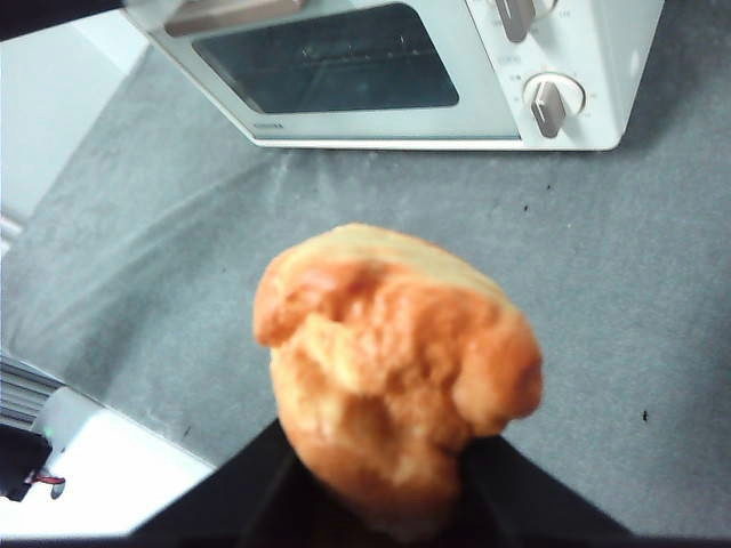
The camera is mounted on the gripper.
Question: From the camera's point of view, which is nearer: the surface at x=673, y=523 or the surface at x=667, y=274?
Answer: The surface at x=673, y=523, by the look of it.

Question: From the camera's point of view, which is nearer: the surface at x=512, y=493 or the surface at x=489, y=223?
Answer: The surface at x=512, y=493, by the look of it.

Question: Measure how far the surface at x=679, y=130 and the surface at x=667, y=274 are from each other.
Answer: ~11.1 centimetres

Question: 17 centimetres: is the surface at x=679, y=130 farther than that from the camera? Reply YES or NO.
Answer: YES.

Question: Compute the depth of the surface at x=589, y=323 in camera coordinates.
Answer: 32.3 centimetres, roughly.

Question: What's the camera's distance to the surface at x=632, y=279?
Answer: About 32.3 centimetres.

